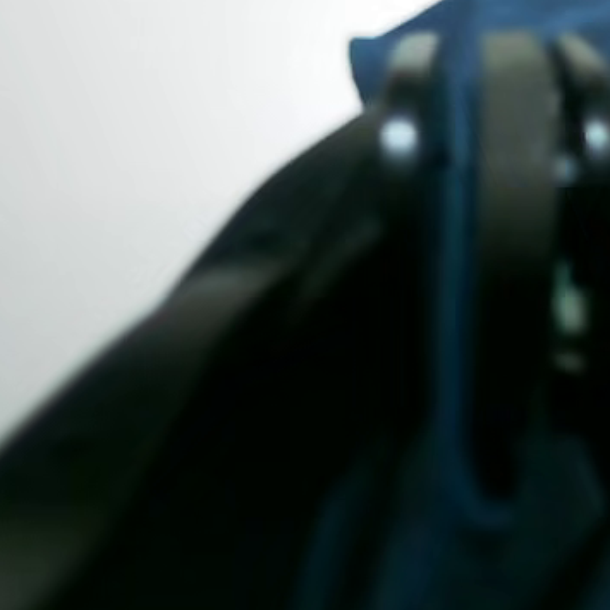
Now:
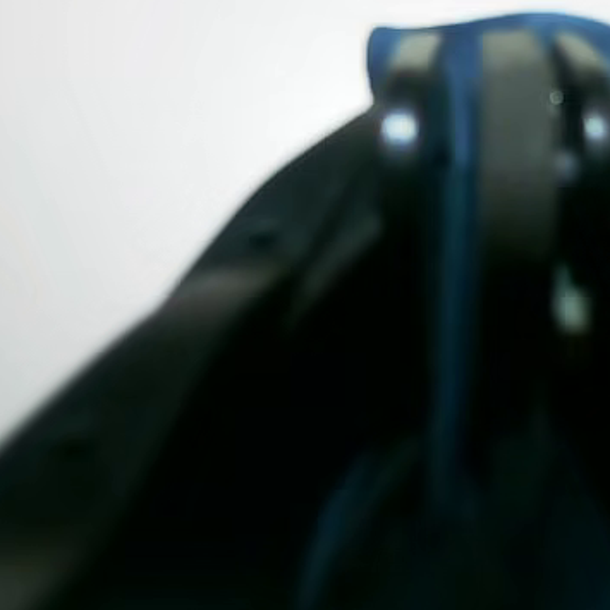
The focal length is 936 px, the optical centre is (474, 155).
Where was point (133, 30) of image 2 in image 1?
out of view
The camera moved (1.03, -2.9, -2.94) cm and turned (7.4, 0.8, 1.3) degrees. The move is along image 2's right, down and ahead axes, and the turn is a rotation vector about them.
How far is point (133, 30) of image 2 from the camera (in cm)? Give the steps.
In image 1: out of view, so can't triangulate
Depth ≈ 28.3 cm
